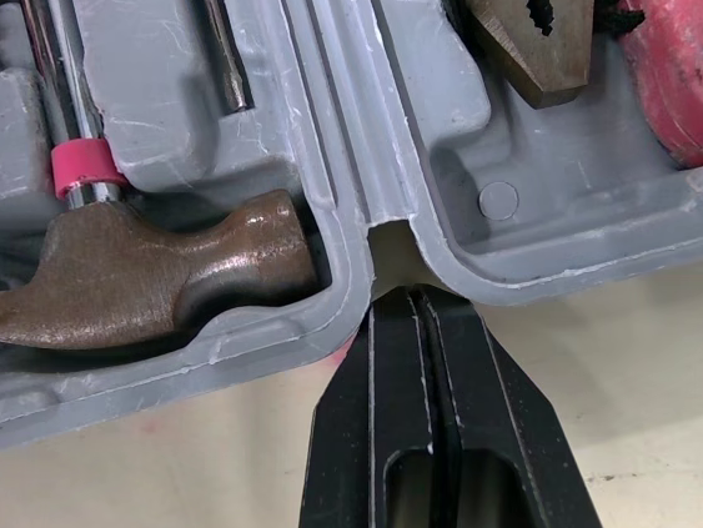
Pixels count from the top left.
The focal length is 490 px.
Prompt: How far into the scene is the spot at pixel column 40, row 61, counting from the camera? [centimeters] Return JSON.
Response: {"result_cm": 9.2}

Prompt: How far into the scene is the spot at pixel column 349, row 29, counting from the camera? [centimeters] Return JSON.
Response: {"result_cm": 8.4}

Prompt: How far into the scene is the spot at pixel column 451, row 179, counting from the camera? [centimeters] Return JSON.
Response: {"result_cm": 9.3}

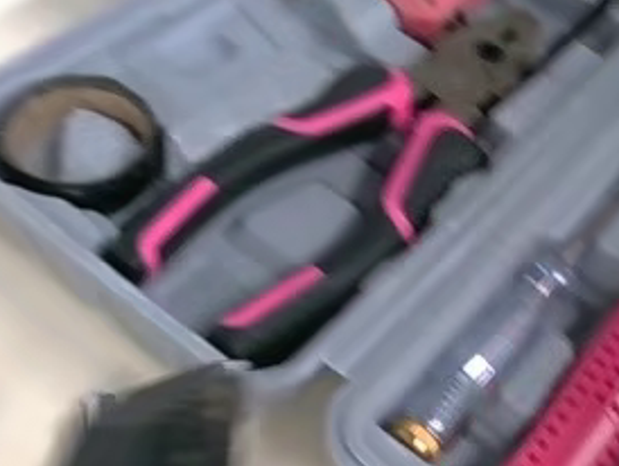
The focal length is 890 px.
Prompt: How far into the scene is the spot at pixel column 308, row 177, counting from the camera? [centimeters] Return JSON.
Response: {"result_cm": 22.7}

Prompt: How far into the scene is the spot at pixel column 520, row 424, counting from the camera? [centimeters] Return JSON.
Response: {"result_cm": 19.0}

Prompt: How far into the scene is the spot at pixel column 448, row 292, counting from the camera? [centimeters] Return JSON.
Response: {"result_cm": 20.3}

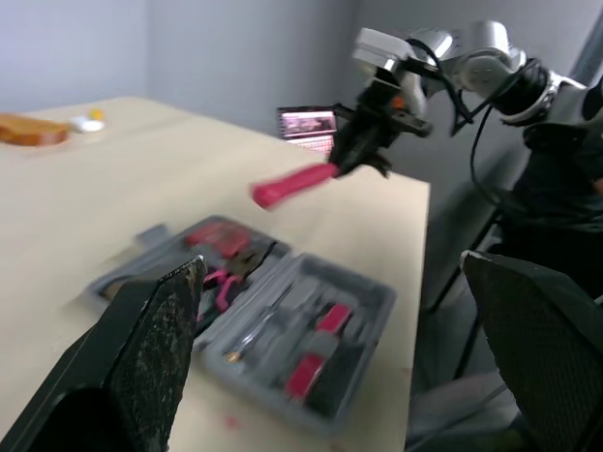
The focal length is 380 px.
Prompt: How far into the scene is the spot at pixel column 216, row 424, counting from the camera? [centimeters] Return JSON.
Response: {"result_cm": 24.7}

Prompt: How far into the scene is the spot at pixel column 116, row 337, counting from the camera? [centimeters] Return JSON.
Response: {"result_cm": 6.1}

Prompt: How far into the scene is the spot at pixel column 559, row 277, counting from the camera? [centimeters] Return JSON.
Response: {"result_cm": 7.5}

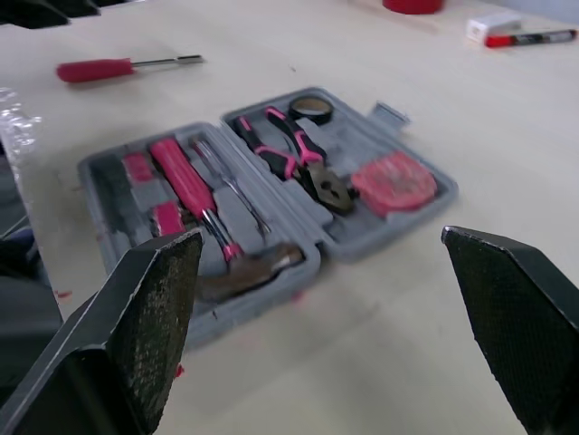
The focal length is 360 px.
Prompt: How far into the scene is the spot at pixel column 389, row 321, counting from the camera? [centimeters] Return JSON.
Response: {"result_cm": 20.9}

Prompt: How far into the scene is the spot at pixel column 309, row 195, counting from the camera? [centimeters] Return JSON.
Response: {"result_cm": 27.0}

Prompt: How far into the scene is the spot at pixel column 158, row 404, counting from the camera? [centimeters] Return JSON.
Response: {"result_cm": 7.0}

